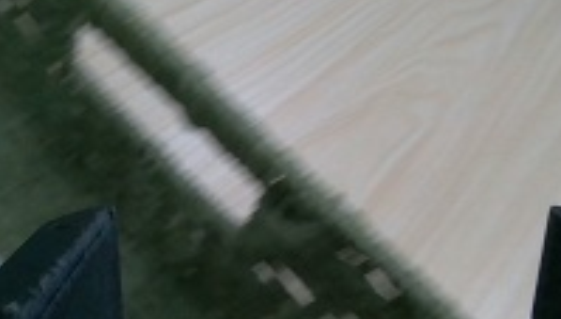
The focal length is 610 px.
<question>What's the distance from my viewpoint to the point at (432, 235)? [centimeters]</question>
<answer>30.9 cm</answer>
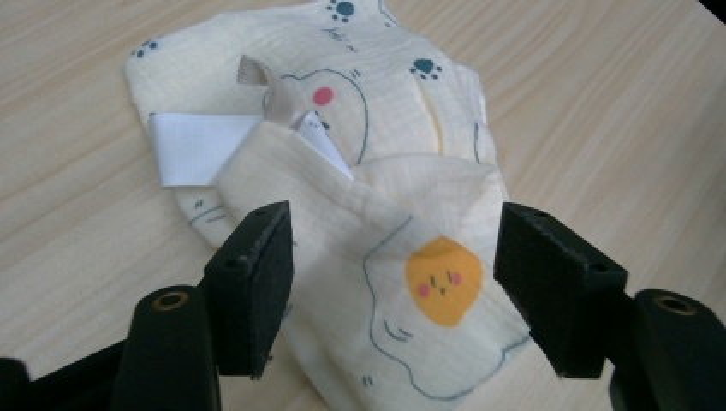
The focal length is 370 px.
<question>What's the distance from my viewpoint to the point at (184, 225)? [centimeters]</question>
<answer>16.2 cm</answer>
